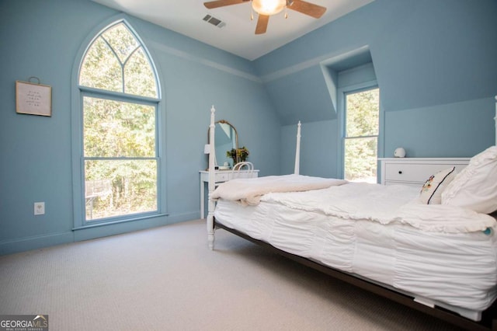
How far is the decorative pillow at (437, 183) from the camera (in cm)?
150.9
